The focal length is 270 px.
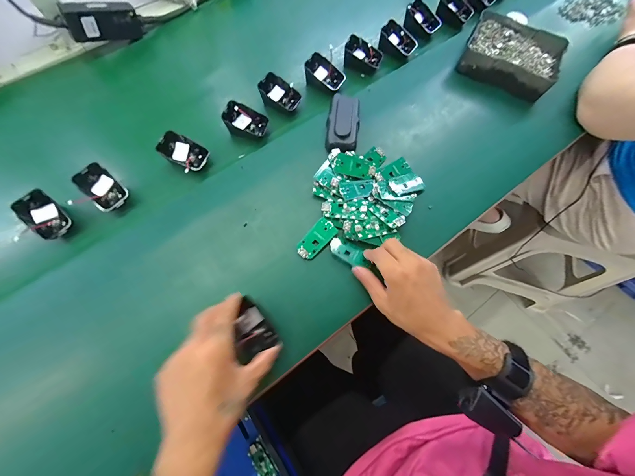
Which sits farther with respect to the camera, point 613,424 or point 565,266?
point 565,266

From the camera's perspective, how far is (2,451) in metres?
0.446

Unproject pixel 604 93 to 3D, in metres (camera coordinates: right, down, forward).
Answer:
(0.478, -0.240, 0.454)

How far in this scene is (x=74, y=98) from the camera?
802 mm

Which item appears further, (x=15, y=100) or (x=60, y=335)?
(x=15, y=100)

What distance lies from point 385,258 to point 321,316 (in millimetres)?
113

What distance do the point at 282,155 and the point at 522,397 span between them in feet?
1.489

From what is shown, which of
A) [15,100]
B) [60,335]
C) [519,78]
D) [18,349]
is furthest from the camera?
[15,100]

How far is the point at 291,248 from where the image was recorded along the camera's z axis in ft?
1.269

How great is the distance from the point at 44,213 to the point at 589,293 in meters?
1.350

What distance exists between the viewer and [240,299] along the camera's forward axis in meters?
0.315

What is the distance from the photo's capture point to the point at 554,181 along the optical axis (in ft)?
2.022

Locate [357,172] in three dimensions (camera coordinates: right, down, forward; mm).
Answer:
(62, -102, 421)

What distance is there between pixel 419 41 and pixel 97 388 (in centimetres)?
101.5

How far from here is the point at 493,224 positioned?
961 millimetres

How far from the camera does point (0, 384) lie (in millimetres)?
485

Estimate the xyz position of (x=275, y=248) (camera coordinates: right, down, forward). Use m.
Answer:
(-0.059, 0.015, 0.386)

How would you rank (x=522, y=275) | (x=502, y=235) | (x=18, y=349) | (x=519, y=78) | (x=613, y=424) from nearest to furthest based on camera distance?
(x=613, y=424), (x=519, y=78), (x=18, y=349), (x=502, y=235), (x=522, y=275)

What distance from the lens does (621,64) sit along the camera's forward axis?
45.1cm

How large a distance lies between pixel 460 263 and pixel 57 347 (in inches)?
48.05

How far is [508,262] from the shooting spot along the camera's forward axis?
0.867 metres

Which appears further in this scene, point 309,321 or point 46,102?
point 46,102

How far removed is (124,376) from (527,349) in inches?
52.51
